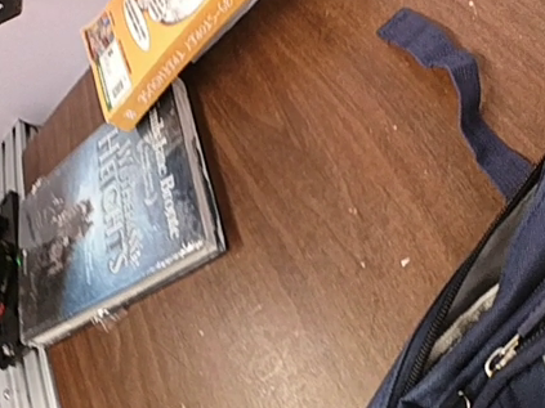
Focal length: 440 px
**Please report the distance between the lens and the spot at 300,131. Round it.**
26 cm.

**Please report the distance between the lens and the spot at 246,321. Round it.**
24 cm.

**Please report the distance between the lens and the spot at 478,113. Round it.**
20 cm.

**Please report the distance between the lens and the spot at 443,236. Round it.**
20 cm.

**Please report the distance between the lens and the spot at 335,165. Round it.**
24 cm.

